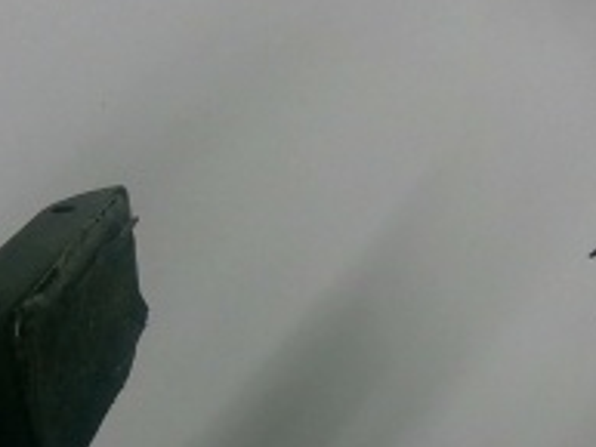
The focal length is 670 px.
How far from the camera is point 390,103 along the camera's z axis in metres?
0.186

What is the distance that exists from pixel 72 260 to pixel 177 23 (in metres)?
0.120

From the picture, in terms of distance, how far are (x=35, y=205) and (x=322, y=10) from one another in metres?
0.095

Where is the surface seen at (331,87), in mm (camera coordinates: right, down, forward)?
(10, -38, 186)

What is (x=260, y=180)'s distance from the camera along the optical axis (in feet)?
0.573

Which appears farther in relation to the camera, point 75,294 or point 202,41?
point 202,41

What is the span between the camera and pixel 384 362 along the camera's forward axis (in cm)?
16.2

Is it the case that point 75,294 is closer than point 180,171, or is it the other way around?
point 75,294

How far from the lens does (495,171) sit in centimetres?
18.3

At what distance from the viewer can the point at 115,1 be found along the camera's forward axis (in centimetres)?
18.8

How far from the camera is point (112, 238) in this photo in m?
0.095

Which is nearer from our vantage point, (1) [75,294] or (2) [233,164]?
(1) [75,294]

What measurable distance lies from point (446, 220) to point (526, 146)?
0.112ft

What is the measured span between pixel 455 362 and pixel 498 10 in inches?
4.24

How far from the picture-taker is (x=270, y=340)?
16.1cm

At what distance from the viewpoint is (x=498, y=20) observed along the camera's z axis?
0.199m

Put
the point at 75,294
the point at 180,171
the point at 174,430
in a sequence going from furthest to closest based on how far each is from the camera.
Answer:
the point at 180,171
the point at 174,430
the point at 75,294

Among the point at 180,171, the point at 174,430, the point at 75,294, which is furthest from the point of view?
the point at 180,171

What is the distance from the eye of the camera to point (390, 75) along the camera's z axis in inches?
7.45

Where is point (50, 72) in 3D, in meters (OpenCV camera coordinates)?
(-0.065, -0.040, 0.179)

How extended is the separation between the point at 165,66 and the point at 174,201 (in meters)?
0.039

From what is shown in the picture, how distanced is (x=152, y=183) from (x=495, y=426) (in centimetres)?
10.4

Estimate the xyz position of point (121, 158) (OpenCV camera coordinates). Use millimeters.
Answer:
(-45, -16, 173)
